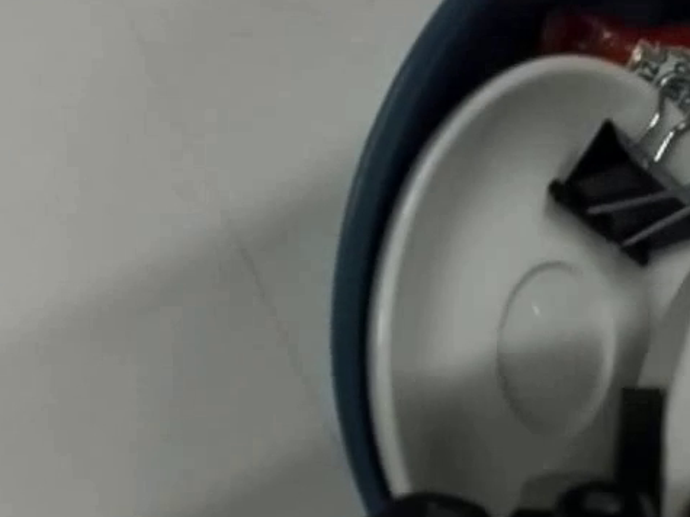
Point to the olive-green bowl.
Not in this picture.
what depth is point (96, 58) at
I need it in mm. Roughly is fine.
Approximately 221 millimetres.
What's the distance to the saucer at (462, 275) from the camera position (mm)? Roughly is fine.
Approximately 220 millimetres.
Can you measure point (496, 220) to point (667, 234) (mm)? Roughly is fine.
Approximately 38 millimetres.
Please compute the straight-line distance between the binder clip at (615, 195) and point (64, 487). I need it in mm. Roughly is fine.
Approximately 134 millimetres.
